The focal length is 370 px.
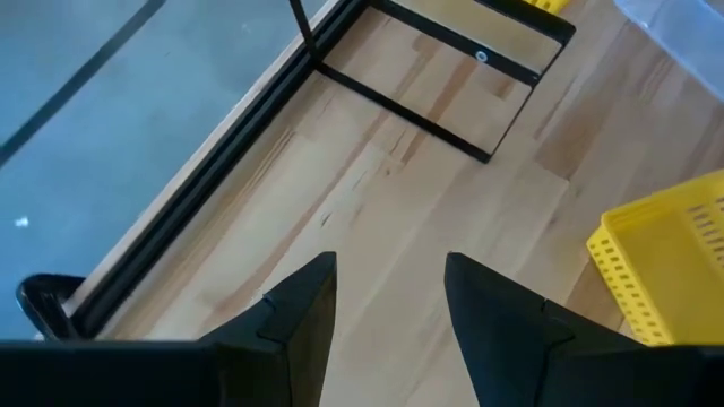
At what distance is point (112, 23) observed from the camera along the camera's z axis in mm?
1553

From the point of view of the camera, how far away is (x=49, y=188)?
52.93 inches

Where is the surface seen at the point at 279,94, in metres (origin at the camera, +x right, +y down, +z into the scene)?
(-0.086, -0.114, 0.372)

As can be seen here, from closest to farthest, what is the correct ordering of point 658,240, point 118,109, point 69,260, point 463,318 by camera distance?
point 463,318 → point 658,240 → point 69,260 → point 118,109

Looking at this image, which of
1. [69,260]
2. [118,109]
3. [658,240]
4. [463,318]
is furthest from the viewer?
[118,109]

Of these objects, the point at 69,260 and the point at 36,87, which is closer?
the point at 69,260

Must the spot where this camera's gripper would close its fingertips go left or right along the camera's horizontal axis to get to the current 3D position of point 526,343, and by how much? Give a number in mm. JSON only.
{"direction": "right", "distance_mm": 19}

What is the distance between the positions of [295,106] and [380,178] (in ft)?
0.392

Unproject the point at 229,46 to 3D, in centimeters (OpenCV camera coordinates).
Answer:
(-55.0, -64.9, 147.8)

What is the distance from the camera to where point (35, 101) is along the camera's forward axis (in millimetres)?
1459

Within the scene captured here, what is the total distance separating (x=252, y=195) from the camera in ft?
1.163

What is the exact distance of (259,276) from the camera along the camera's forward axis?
1.086ft

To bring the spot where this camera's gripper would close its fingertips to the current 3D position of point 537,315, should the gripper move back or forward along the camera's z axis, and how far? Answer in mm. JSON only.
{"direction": "back", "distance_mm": 42}

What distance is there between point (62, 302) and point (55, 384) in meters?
0.391

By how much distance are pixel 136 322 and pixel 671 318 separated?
457mm

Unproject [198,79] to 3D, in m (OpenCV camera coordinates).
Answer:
(-0.657, -0.503, 1.440)

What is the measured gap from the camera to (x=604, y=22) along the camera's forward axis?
0.385 metres

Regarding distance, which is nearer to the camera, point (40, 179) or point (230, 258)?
point (230, 258)

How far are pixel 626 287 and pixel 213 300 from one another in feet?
1.112

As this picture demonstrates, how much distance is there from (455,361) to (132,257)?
30.0 cm

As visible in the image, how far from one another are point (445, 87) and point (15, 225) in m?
1.647

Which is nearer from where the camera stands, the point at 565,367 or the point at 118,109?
the point at 565,367

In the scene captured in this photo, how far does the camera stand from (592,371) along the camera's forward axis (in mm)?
50

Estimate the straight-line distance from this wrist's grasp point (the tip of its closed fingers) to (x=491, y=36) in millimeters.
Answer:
170

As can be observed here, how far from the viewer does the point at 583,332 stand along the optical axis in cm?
6.2

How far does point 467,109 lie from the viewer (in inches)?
14.41

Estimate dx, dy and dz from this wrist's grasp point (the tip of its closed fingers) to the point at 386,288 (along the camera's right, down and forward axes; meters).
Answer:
(0.009, 0.053, 0.211)
